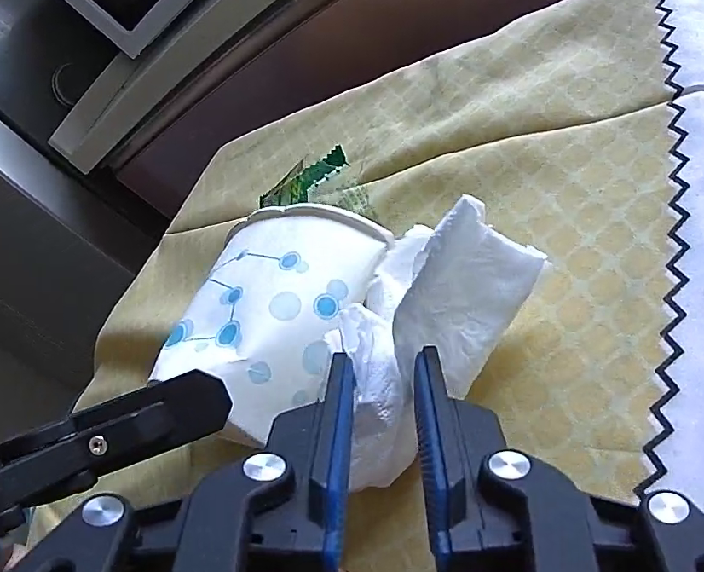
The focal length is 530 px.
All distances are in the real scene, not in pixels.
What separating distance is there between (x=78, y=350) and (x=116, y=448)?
1.218 metres

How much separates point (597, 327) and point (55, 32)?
3.141ft

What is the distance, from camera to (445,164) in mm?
204

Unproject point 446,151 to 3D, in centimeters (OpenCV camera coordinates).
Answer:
(3.9, -5.6, 21.0)

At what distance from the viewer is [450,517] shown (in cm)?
7.3

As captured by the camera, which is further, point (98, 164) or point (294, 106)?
point (98, 164)

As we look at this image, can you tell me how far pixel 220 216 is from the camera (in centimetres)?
34.0

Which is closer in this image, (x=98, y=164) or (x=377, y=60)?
(x=377, y=60)

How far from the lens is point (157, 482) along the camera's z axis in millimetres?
227

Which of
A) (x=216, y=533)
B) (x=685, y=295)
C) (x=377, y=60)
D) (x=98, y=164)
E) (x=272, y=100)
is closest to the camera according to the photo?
(x=216, y=533)

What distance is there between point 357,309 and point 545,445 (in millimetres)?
59

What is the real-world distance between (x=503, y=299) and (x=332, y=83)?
476 millimetres

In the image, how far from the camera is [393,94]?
27.2cm

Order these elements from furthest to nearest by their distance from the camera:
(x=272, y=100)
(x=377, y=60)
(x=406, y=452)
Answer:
(x=272, y=100) → (x=377, y=60) → (x=406, y=452)

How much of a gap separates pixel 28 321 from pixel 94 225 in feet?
1.743

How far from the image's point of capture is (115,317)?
13.89 inches

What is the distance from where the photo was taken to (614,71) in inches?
6.39

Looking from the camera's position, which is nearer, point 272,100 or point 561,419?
point 561,419

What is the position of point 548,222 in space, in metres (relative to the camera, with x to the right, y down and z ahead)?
(0.062, -0.020, 0.156)

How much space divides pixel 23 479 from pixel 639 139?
19.1cm

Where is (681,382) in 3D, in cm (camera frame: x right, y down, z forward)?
(7.6, 2.4, 10.4)

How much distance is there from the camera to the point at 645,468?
0.329 ft

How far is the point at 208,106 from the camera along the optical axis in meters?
0.595
